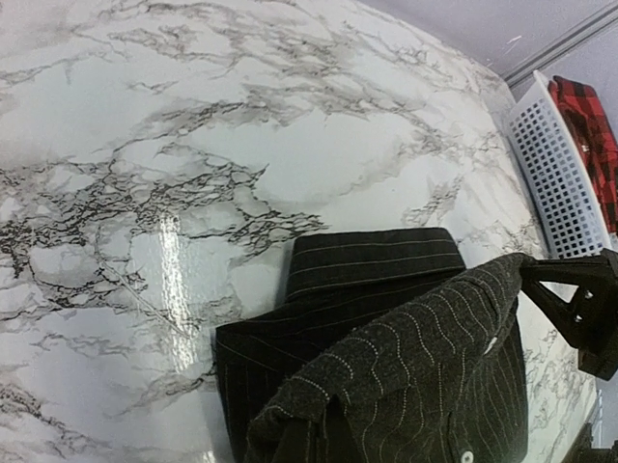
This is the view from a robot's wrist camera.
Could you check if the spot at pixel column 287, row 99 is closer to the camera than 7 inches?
No.
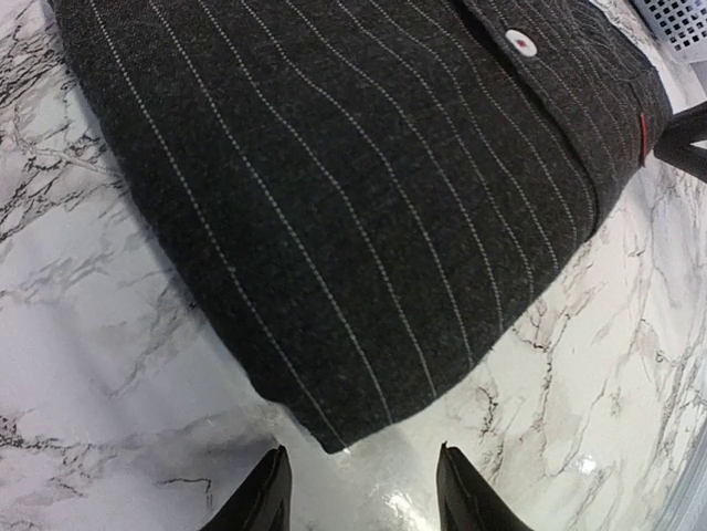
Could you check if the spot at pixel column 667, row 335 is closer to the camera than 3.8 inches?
No.
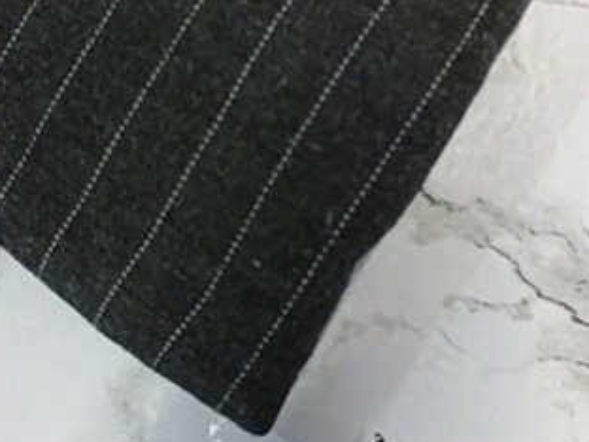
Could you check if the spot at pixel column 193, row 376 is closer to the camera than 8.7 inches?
Yes.
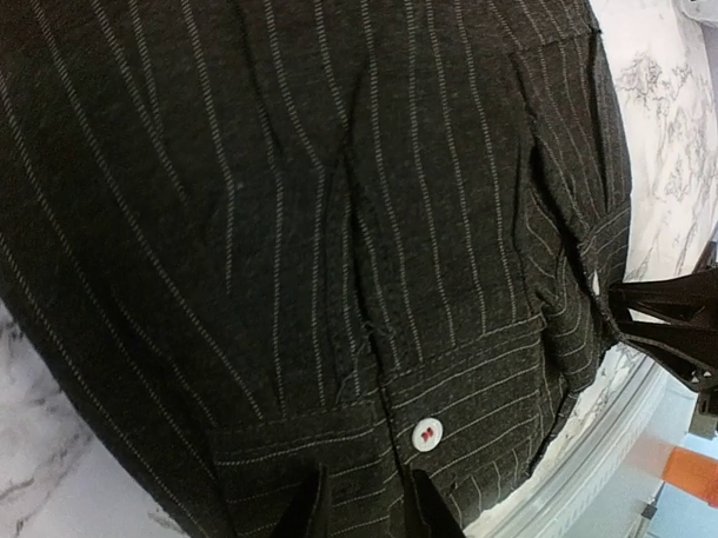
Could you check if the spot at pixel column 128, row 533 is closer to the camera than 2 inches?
No.
